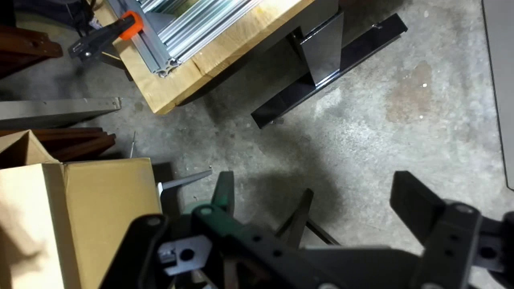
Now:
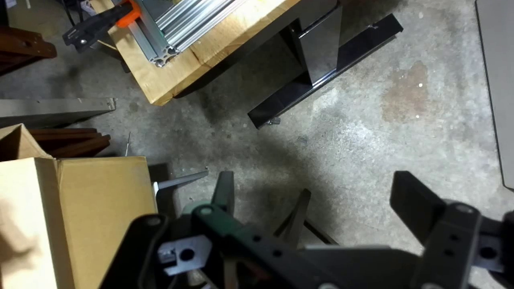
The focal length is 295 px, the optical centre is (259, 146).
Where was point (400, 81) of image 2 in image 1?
[404, 81]
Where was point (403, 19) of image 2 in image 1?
[408, 18]
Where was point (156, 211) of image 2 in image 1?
[159, 210]
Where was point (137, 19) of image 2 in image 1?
[140, 31]
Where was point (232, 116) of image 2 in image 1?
[236, 116]
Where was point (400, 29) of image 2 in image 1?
[405, 29]
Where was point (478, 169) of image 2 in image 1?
[482, 170]
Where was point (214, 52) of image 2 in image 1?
[215, 63]
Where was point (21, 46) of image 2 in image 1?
[28, 47]
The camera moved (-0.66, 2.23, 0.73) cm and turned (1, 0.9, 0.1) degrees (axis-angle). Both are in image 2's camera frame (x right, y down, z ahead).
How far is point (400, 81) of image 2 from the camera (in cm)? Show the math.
In image 1: (404, 81)
Lens distortion: small
Corrected for the turn = (404, 81) rotated by (-1, -0.9, -0.1) degrees = (398, 87)
Disparity in y = 87 − 81 = 6 px, too small to triangulate
Depth by eye ≈ 116.2 cm
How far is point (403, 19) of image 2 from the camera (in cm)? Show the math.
In image 1: (408, 18)
Lens distortion: small
Corrected for the turn = (408, 18) rotated by (-1, -0.9, -0.1) degrees = (401, 25)
Disparity in y = 25 − 19 = 6 px, too small to triangulate
Depth by eye ≈ 115.9 cm
